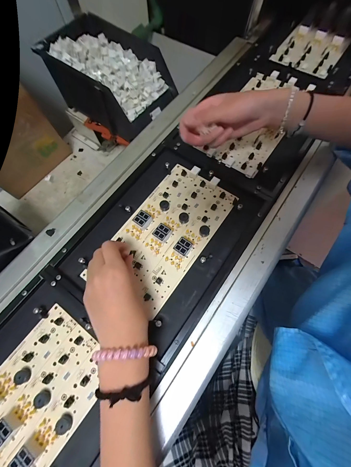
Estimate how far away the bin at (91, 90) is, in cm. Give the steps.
Edge pixels: (60, 28), (153, 119)
Real size: about 28.0 cm
Apparent size = sqrt((153 - 60)^2 + (119 - 28)^2) = 130 px
Focal length: about 200 px
Depth = focal length * real size / apparent size = 200 * 28.0 / 130 = 43.1 cm
